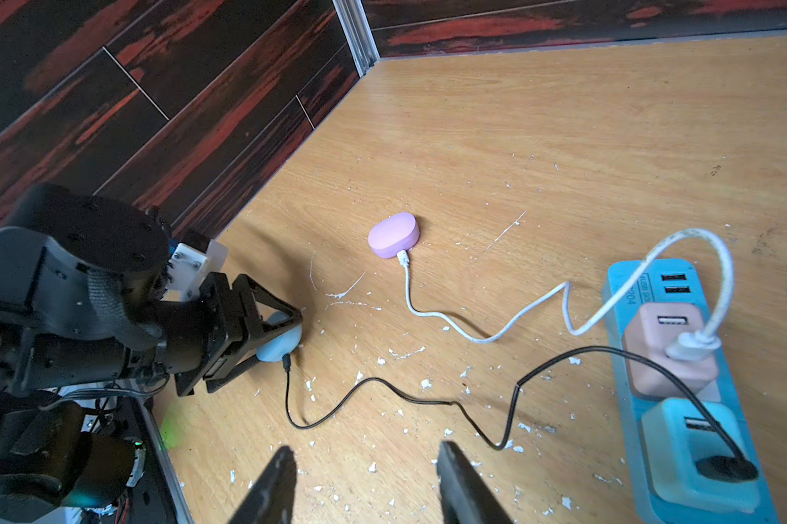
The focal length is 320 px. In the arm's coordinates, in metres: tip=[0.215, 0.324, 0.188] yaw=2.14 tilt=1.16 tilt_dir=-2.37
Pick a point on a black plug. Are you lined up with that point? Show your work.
Black plug: pixel (286, 363)
Spot straight below the gripper: (463, 509)
Error right in the image ≈ -0.166 m
Error up in the image ≈ 0.127 m
Image right, in the arm's axes = (cos(yaw), sin(yaw)) = (cos(2.14), sin(2.14)) = (-0.539, 0.842)
Image up, in the arm's axes = (-sin(yaw), cos(yaw)) = (-0.842, -0.539)
Move = error right × image right + error up × image up = -0.166 × (-0.539, 0.842) + 0.127 × (-0.842, -0.539) = (-0.017, -0.208) m
New position = tip + move = (0.215, 0.324) + (-0.017, -0.208) = (0.198, 0.116) m
Distance to move = √((-0.017)² + (-0.208)²) = 0.209 m
Lined up (within 0.02 m)? 0.209 ≥ 0.02, so no
